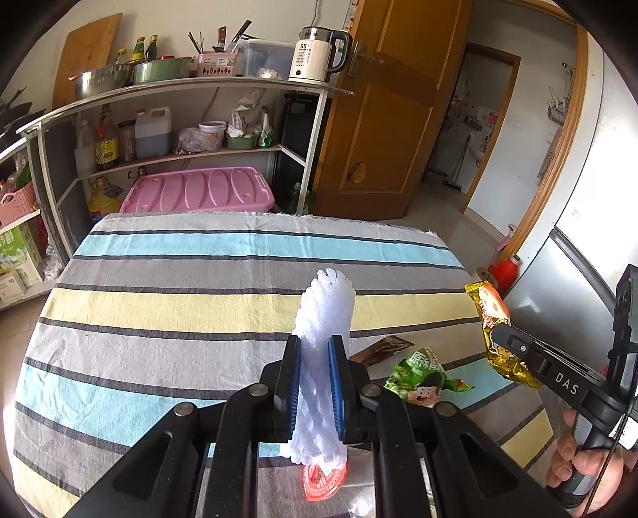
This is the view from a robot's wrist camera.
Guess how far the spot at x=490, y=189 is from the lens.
1865 mm or so.
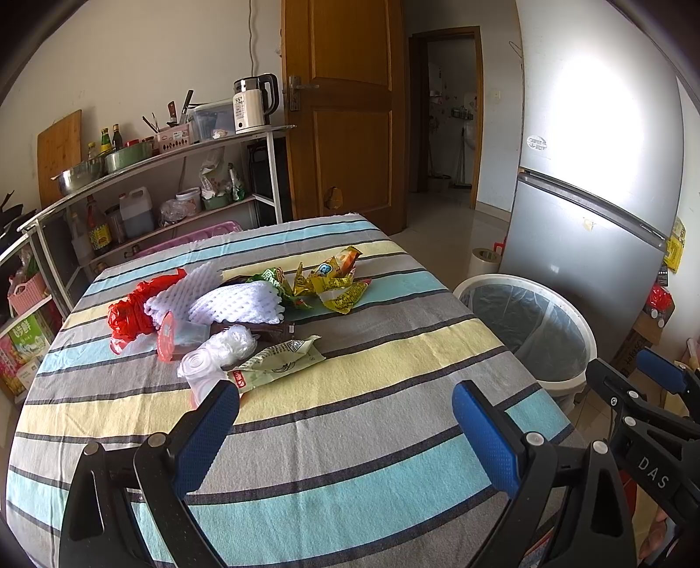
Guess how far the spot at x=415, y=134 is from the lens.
2415 mm or so.
